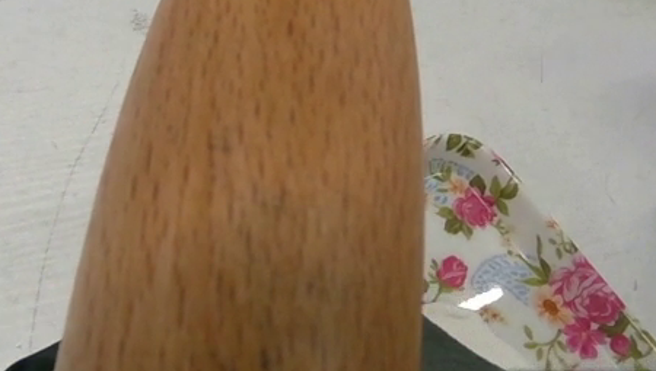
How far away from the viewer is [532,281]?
254mm

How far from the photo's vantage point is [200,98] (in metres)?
0.067

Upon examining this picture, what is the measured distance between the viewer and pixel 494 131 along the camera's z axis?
0.288 m

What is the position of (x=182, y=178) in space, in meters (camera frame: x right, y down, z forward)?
(-0.014, -0.001, 0.061)

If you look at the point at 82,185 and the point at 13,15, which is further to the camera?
the point at 13,15

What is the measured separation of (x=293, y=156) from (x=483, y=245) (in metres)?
0.207

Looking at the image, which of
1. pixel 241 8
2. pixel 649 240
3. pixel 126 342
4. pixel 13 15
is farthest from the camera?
pixel 649 240

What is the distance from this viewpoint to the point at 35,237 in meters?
0.221

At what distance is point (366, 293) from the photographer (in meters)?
0.058

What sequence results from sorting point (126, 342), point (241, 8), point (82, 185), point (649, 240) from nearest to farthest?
point (126, 342)
point (241, 8)
point (82, 185)
point (649, 240)

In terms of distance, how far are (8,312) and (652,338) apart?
24.1 cm

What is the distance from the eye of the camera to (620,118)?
0.309 m

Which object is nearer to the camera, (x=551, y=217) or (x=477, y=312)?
(x=477, y=312)

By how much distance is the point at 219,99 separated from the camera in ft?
0.217

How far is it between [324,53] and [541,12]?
29.0 centimetres

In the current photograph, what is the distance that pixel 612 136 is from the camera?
0.303 metres

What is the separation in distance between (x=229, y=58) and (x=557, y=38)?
0.290 meters

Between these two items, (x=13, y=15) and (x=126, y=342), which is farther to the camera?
(x=13, y=15)

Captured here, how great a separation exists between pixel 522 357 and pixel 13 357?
17.9 cm

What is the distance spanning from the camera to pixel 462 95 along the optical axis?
0.294 meters

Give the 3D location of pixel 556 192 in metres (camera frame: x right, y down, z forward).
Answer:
(0.100, 0.003, 0.281)

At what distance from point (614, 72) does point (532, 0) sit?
55 millimetres

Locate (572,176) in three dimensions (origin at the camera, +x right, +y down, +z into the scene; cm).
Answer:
(10.9, -0.4, 28.6)
